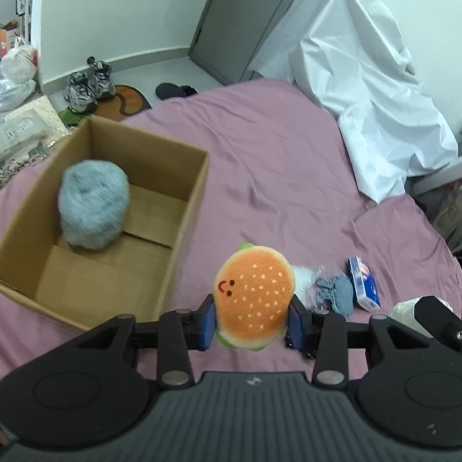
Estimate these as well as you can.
- need width of the orange burger plush at (254, 295)
(in centimeters) Tell me briefly.
- It's about 3.9 centimeters across.
- Which is farther out, the tissue pack at (363, 286) or the white sheet at (374, 117)? Tell me briefly.
- It would be the white sheet.
- How long is the orange burger plush at (254, 295) in reality (centimeters)? Tell me briefly.
- I'd put the orange burger plush at (254, 295) at 5.5 centimeters.
- How far does the fluffy grey ball at (93, 210) sit from the open cardboard box at (185, 220) (centimeters)? Tell me briefly.
- 9.3 centimeters
